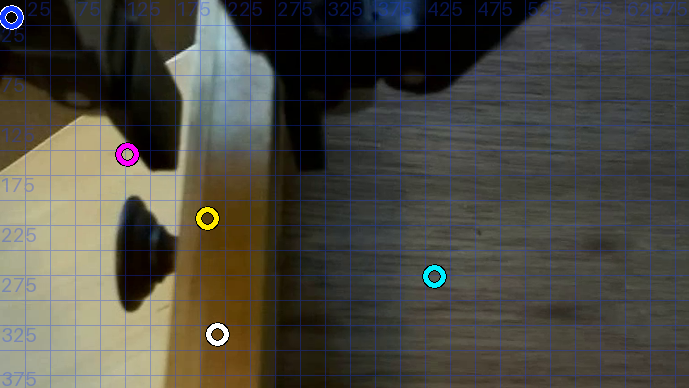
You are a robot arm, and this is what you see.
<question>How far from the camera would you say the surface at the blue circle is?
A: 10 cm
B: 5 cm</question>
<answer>A</answer>
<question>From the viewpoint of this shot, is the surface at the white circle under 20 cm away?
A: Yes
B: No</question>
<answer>A</answer>
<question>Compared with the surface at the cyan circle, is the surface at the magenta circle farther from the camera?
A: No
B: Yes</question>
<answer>B</answer>
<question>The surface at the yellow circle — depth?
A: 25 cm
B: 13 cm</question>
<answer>B</answer>
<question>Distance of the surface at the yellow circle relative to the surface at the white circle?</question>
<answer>2 cm</answer>
